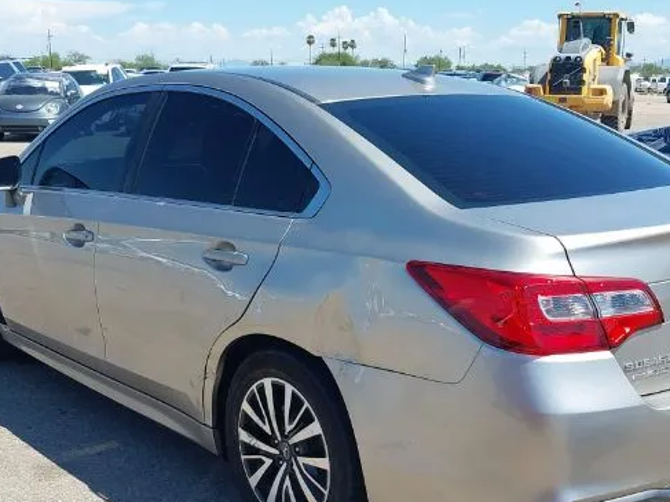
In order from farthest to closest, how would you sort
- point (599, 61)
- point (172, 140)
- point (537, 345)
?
point (599, 61)
point (172, 140)
point (537, 345)

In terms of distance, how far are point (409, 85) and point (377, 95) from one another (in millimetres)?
268

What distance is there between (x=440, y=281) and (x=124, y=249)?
5.81 ft

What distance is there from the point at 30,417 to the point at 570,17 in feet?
83.5

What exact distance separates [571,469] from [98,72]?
25.2 m

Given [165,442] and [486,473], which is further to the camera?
[165,442]

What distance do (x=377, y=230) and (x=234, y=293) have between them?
27.1 inches

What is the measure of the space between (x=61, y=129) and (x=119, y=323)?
1259mm

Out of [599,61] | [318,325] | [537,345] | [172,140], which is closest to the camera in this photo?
[537,345]

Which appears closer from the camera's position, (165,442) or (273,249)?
(273,249)

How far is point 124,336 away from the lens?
13.6 ft

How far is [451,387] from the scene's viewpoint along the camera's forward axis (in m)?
2.73

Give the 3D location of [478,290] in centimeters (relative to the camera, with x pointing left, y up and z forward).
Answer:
(-41, -11, 271)

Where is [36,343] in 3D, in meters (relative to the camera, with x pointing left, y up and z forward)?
(1.54, -0.48, 4.99)

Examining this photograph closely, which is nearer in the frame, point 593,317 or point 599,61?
point 593,317

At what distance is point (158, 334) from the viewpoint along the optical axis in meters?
3.91

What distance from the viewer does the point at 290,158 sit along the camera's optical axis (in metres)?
3.53

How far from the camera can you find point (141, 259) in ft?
13.1

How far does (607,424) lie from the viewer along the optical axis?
104 inches

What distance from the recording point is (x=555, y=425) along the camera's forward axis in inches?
102

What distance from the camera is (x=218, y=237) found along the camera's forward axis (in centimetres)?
361

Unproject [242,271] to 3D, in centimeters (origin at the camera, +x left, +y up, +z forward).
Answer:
(33, -8, 346)

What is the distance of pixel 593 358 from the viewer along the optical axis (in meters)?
2.66
